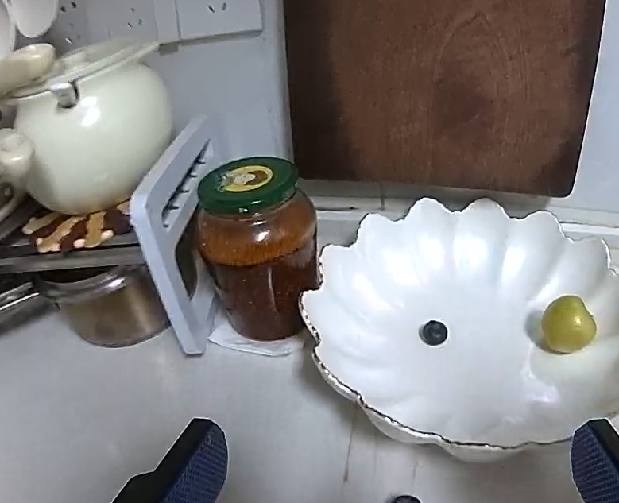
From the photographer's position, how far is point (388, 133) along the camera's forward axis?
0.43 meters

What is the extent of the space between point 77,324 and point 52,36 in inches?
12.45

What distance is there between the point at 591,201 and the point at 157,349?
1.515ft

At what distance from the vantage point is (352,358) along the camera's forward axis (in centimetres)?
37.4

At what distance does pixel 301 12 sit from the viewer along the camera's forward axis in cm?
38.0

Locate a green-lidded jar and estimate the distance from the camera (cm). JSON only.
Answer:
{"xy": [258, 245], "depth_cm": 37.3}

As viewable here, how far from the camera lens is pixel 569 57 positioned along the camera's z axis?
1.115ft

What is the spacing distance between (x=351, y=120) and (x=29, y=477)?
426mm

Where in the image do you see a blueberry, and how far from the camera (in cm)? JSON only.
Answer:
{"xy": [435, 333], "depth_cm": 39.8}

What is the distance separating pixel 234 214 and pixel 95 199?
13.4cm

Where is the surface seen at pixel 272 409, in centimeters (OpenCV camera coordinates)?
(-3.3, 12.6, 37.7)

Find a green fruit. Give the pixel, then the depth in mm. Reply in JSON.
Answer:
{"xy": [570, 323], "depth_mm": 348}

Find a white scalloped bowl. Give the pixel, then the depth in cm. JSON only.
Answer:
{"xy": [461, 269], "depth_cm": 46.3}

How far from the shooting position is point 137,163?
0.39 meters

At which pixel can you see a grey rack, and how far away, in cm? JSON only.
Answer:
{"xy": [175, 230], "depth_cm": 37.9}

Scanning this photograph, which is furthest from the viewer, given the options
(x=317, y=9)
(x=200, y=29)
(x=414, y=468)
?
(x=200, y=29)

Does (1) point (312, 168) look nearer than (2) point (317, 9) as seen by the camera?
No

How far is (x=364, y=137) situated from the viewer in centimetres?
43.4

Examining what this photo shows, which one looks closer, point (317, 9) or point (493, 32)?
point (493, 32)

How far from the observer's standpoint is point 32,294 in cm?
44.2

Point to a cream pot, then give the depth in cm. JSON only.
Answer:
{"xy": [87, 134], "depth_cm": 35.6}

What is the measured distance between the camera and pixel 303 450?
13.49 inches

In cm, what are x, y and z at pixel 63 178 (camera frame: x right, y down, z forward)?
(-20.5, -6.2, 36.3)
